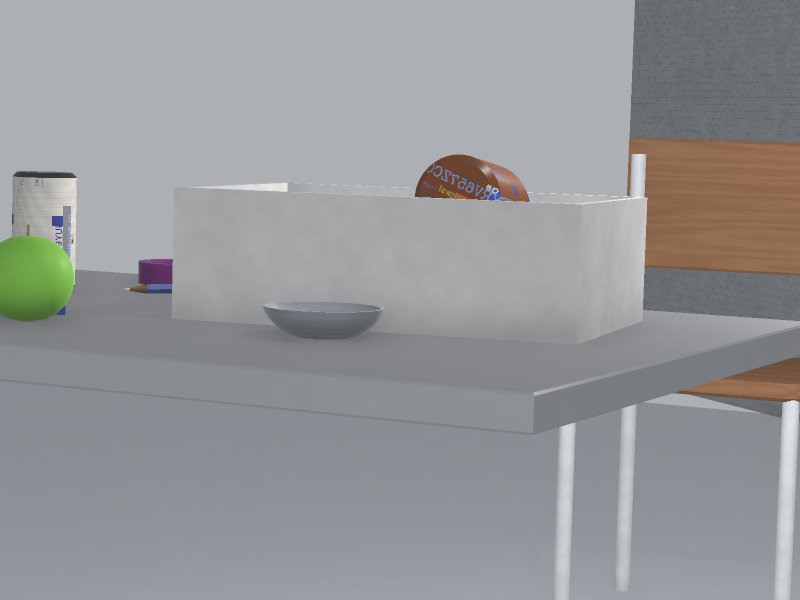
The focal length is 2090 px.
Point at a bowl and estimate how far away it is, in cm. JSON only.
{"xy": [323, 321], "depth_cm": 174.2}
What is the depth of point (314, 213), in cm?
185.9
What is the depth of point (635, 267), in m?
1.99
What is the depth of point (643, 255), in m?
2.02
